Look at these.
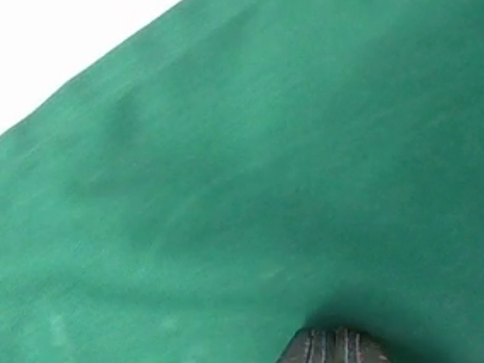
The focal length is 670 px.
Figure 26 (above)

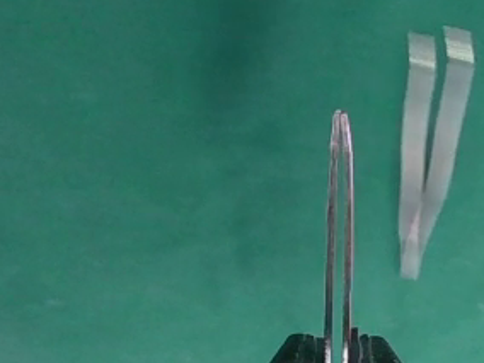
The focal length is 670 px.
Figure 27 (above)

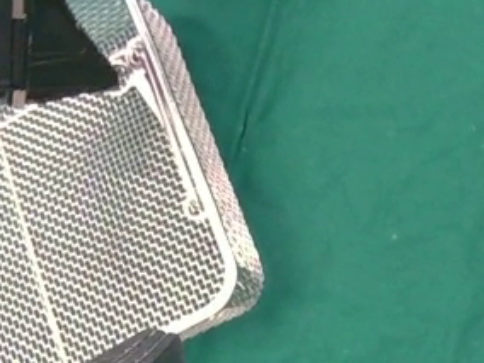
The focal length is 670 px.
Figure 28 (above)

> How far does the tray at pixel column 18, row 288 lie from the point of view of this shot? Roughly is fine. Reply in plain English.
It's roughly 53 cm from the lens.
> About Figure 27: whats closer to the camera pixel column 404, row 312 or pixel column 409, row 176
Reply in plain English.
Pixel column 409, row 176, it seems.
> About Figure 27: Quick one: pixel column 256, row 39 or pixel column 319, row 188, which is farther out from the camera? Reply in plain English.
Pixel column 319, row 188, I'd say.
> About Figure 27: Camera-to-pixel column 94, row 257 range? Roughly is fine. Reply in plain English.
Roughly 19 cm.
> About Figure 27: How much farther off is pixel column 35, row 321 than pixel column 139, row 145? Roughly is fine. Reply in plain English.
It's 4 cm farther away.
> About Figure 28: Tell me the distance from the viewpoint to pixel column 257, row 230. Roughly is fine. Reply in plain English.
About 46 cm from the camera.
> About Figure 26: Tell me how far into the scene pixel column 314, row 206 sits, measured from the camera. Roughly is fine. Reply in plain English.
I'd estimate 14 cm.
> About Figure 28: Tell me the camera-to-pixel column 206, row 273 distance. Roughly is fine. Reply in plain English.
About 47 cm from the camera.
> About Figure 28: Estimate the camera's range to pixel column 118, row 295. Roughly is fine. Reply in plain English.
About 49 cm.
